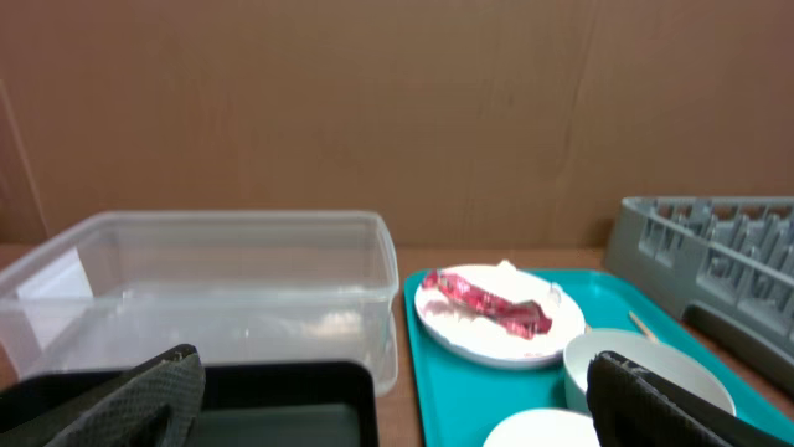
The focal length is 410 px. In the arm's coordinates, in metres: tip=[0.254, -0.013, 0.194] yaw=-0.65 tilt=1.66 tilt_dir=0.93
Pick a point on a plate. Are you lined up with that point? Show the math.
Plate: pixel (498, 349)
Where the gripper would land if lowered vertically: below the picture
Error right in the picture ≈ 0.110 m
Error up in the picture ≈ 0.256 m
Picture right, in the arm's axes = (cos(yaw), sin(yaw)) = (cos(-0.65), sin(-0.65)) = (0.796, -0.605)
Picture up, in the arm's axes = (-sin(yaw), cos(yaw)) = (0.605, 0.796)
Move = error right × picture right + error up × picture up = 0.110 × (0.796, -0.605) + 0.256 × (0.605, 0.796) = (0.242, 0.137) m
Goal = tip + move = (0.254, -0.013) + (0.242, 0.137) = (0.496, 0.124) m
Length of the move = √(0.242² + 0.137²) = 0.278 m
Lined up (within 0.02 m)? 0.278 ≥ 0.02, so no
